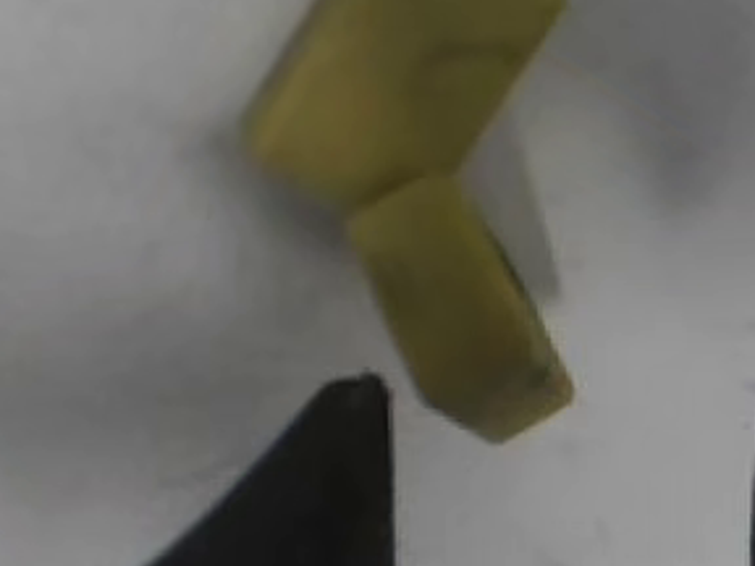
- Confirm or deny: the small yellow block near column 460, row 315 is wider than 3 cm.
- no
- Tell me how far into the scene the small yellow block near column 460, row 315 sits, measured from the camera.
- 12.8 cm
